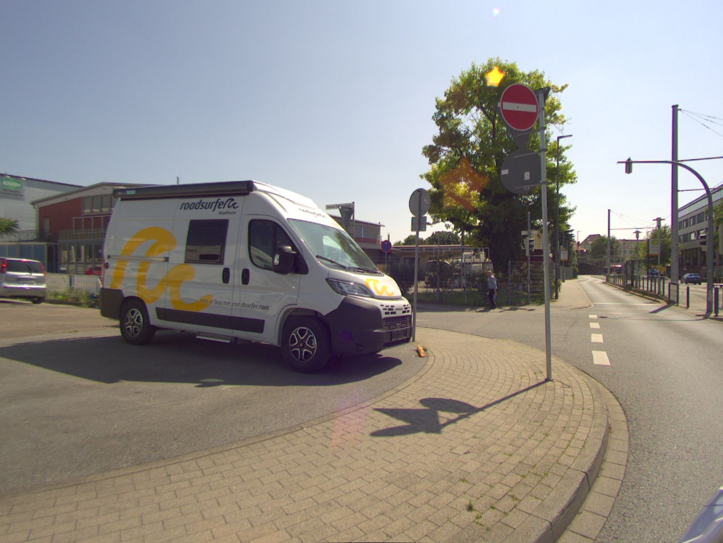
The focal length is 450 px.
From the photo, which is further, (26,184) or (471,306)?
(26,184)

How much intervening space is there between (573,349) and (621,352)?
0.86 metres

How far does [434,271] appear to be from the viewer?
72.7 feet

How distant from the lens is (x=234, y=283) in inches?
257

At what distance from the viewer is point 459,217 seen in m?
30.1

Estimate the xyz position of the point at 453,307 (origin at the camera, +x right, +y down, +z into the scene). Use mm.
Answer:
(4137, 1556, 20179)

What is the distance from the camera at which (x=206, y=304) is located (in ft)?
22.2

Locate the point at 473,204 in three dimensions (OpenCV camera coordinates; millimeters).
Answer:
(7463, -4271, 29536)

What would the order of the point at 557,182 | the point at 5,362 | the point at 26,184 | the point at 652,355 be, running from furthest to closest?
the point at 26,184 > the point at 557,182 > the point at 652,355 > the point at 5,362

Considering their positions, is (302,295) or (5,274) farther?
(5,274)

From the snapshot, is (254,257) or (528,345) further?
(528,345)

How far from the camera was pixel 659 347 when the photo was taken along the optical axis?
9172mm

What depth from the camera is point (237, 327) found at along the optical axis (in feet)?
21.4

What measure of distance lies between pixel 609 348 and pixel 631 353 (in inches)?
23.4

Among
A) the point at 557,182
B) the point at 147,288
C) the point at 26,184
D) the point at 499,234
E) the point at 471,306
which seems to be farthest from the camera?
the point at 26,184

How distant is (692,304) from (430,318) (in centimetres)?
1345

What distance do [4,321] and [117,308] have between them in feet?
15.0

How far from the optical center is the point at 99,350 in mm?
6845

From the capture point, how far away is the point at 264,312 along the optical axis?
20.5ft

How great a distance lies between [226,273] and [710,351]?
9308 millimetres

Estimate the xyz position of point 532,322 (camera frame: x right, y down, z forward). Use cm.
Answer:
(539, 154, 1395)

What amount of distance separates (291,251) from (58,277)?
16917 mm

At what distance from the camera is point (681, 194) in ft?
76.9
